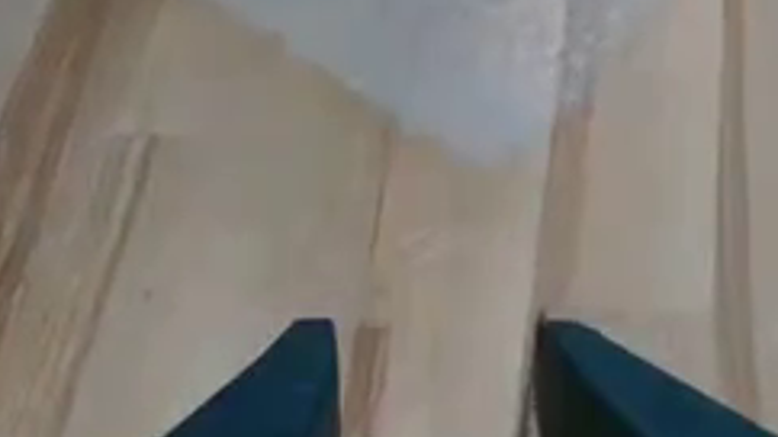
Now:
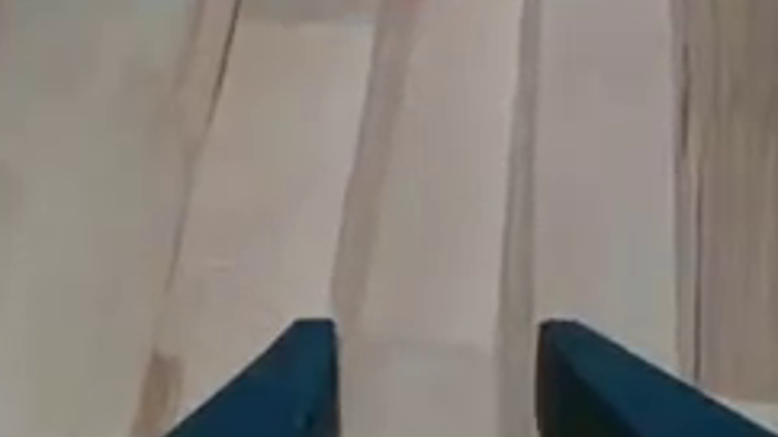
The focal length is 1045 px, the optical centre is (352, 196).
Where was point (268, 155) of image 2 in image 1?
[464, 126]
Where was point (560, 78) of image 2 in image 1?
[768, 39]
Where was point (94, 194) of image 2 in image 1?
[292, 167]
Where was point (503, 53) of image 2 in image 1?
[704, 14]
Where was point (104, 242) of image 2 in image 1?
[304, 215]
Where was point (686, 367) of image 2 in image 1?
out of view
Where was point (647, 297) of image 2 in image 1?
out of view
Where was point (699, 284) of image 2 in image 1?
out of view
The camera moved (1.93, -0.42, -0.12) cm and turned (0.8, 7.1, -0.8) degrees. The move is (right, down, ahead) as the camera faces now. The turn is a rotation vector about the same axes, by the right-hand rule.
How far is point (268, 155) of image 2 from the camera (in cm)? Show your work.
Match in image 1: (464, 126)
Lens distortion: small
Corrected for the turn = (464, 126) rotated by (-0.8, -7.1, 0.8) degrees = (335, 142)
Shift in x = 335 − 268 = 67 px
Pixels from centre = 335 − 352 = -17 px
Depth = (focal length × move right − pixels from centre × move ahead) / shift = (1045 × 1.93 − (-17) × (-0.12)) / 67 = (2016.85 − 2.04) / 67 = 2014.81 / 67 = 30.1 cm
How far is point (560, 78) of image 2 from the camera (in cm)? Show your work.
Match in image 1: (768, 39)
Lens distortion: small
Corrected for the turn = (768, 39) rotated by (-0.8, -7.1, 0.8) degrees = (626, 65)
Shift in x = 626 − 560 = 66 px
Pixels from centre = 626 − 352 = 274 px
Depth = (focal length × move right − pixels from centre × move ahead) / shift = (1045 × 1.93 − 274 × (-0.12)) / 66 = (2016.85 − (-32.88)) / 66 = 2049.73 / 66 = 31.1 cm
